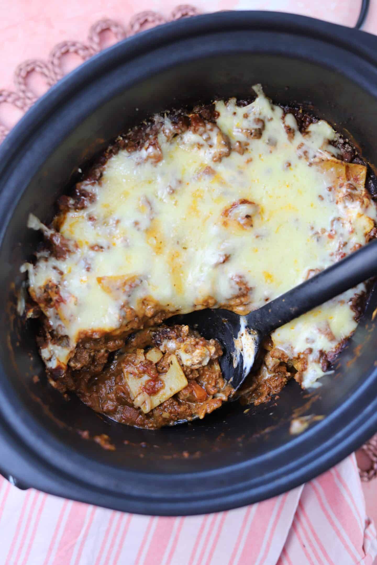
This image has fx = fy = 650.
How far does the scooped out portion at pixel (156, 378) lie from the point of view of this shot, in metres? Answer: 0.406 metres
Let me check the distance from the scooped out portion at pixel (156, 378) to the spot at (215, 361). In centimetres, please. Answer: 4.1 centimetres
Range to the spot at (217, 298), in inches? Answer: 15.2 inches
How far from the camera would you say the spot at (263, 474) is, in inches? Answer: 13.8 inches
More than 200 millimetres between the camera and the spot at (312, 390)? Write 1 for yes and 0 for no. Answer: 1
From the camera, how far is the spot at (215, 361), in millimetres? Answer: 420 millimetres
